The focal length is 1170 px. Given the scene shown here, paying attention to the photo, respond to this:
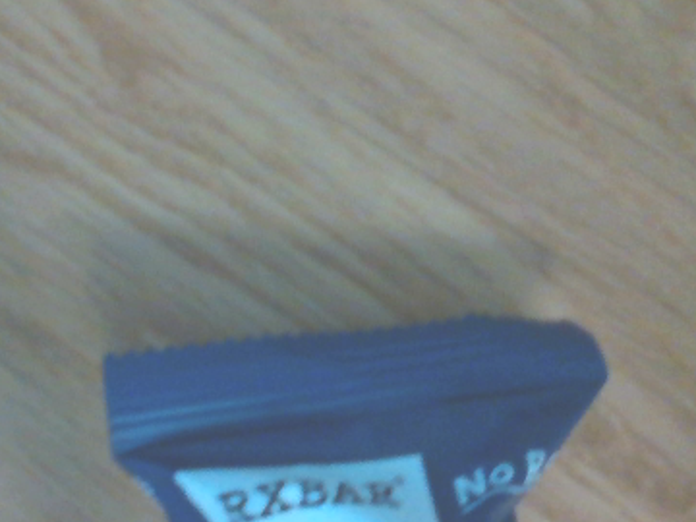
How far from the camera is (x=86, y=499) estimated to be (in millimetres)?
163

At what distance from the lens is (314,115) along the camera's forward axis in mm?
170

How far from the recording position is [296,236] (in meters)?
0.169

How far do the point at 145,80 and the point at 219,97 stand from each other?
0.011m

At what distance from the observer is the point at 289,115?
169 mm

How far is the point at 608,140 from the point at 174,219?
0.064 m

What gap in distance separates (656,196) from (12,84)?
0.094m

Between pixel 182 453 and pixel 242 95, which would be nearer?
pixel 182 453

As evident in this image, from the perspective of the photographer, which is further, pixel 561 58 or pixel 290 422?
pixel 561 58

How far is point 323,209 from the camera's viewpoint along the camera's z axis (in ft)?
0.556

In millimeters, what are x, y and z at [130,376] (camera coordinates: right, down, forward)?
(-28, 15, 149)

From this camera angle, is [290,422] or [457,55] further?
[457,55]

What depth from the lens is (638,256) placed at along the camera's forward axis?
0.582 feet

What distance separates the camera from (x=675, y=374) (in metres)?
0.178

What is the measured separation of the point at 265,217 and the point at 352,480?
1.64 inches

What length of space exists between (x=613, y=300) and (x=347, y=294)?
0.130 feet

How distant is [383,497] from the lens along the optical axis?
0.483 feet

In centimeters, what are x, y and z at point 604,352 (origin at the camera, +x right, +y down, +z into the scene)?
(3.8, 1.4, 17.6)

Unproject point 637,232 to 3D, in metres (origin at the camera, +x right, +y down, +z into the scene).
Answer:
(0.042, -0.004, 0.177)

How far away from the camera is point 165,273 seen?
16.6 centimetres

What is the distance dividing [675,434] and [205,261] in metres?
0.074
